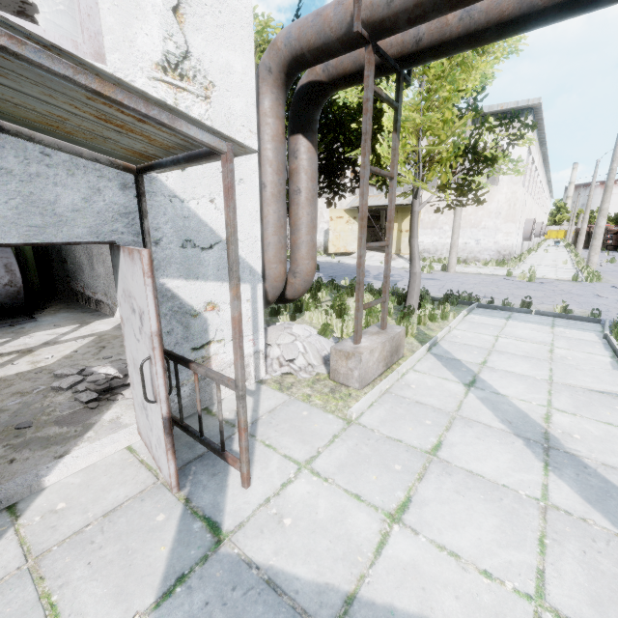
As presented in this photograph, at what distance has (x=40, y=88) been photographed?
178 centimetres

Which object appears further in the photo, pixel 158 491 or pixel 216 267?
pixel 216 267

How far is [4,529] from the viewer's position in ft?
8.41

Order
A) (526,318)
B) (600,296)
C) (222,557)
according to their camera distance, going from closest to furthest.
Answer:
(222,557)
(526,318)
(600,296)

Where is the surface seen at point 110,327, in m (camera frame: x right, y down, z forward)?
(-4.82, 0.46, 7.50)

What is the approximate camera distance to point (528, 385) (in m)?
4.96

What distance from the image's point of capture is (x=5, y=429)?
369 centimetres

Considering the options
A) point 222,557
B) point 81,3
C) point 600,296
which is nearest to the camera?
point 222,557

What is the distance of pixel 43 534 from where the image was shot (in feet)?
8.27

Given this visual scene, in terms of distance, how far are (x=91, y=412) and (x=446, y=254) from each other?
2487 centimetres

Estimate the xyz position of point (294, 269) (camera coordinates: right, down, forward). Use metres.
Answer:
(-0.32, -0.82, 6.51)

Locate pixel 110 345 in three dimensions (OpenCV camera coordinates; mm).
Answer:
(-4094, 747, 6375)

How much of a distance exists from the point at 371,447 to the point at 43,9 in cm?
1076

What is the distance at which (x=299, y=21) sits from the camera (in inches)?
170

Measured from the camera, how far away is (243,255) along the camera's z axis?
446cm

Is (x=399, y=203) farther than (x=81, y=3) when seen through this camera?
Yes

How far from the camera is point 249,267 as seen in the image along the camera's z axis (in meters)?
4.59

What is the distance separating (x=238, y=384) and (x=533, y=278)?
16685mm

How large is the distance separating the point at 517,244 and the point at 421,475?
27.6 meters

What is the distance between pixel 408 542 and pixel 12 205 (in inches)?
165

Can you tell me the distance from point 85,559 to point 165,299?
2.39 meters

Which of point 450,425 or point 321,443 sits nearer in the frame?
point 321,443

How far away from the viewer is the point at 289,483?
3.04 m
